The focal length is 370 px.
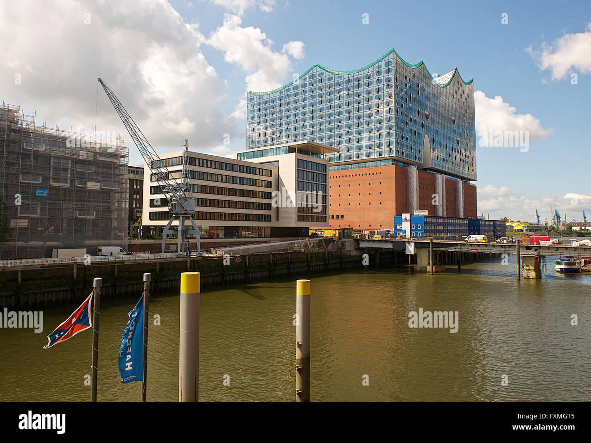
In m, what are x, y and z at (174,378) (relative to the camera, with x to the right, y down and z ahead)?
(-5.75, 7.46, 17.49)

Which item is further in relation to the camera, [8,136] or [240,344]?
[8,136]

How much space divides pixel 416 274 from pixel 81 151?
174ft

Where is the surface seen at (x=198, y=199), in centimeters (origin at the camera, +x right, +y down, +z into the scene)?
(-1764, -400, 6693)

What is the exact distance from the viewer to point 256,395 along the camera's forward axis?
625 inches

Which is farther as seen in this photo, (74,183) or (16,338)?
(74,183)

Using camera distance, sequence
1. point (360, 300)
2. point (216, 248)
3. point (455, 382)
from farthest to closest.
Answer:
point (216, 248), point (360, 300), point (455, 382)

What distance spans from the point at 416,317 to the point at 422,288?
1638 cm

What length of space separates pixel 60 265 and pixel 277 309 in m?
21.8

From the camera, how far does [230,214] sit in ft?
238

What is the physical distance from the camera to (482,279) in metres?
52.2

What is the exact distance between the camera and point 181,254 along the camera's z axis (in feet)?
159

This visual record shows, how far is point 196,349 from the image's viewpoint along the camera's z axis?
324 inches

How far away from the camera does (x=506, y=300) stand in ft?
122

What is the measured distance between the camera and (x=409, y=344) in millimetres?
23102

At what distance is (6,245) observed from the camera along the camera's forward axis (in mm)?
42727

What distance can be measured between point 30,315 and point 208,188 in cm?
4161

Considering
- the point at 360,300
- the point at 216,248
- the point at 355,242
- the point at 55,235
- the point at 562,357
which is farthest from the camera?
the point at 355,242

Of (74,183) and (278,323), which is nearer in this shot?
(278,323)

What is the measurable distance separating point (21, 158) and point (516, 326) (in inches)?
2192

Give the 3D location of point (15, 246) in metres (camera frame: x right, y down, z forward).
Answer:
(-33.09, 2.99, 43.44)

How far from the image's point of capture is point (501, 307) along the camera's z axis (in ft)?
112

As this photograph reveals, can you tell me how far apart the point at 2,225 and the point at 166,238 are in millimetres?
19568
